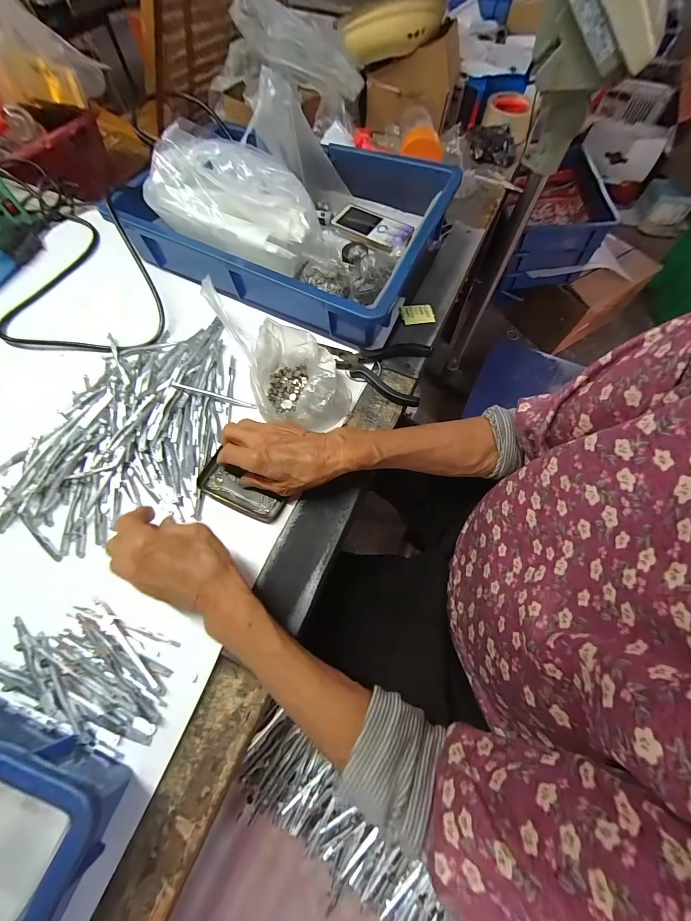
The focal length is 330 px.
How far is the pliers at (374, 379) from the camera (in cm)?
40.8
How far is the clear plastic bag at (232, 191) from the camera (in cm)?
40.6
